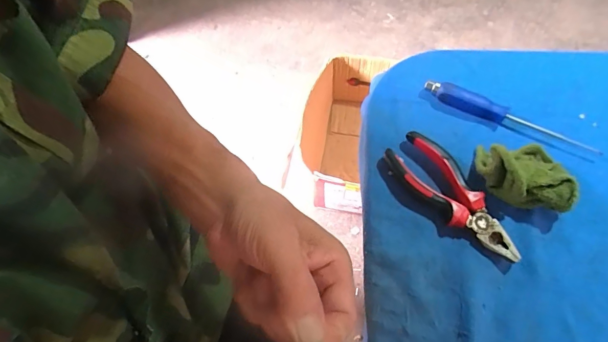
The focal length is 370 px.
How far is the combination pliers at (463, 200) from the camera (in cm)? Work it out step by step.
Edges: (389, 148), (514, 262)
Real size across the view ≈ 16.9 cm
Apparent size = √((514 - 389)² + (262 - 148)²) = 169 px
Distance from the camera = focal length × real size / apparent size = 370 × 16.9 / 169 = 37.0 cm
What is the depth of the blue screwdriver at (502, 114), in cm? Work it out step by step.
Edges: (425, 84), (602, 154)
Real size across the view ≈ 20.6 cm
Apparent size = √((602 - 425)² + (154 - 84)²) = 190 px
Distance from the camera = focal length × real size / apparent size = 370 × 20.6 / 190 = 40.1 cm
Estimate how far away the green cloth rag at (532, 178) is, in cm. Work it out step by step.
Edges: (476, 172), (576, 181)
Real size across the view ≈ 9.8 cm
Apparent size = √((576 - 476)² + (181 - 172)²) = 100 px
Distance from the camera = focal length × real size / apparent size = 370 × 9.8 / 100 = 36.3 cm
